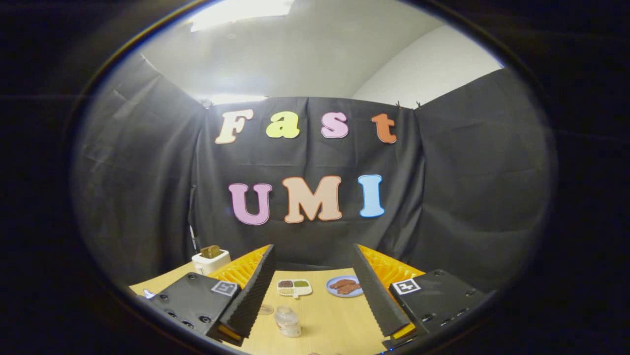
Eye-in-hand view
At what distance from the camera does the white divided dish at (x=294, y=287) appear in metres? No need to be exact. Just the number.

0.58

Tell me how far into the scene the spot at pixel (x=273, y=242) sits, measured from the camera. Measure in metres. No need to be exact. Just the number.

0.91

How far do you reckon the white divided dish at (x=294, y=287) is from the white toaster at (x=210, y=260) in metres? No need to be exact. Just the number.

0.40

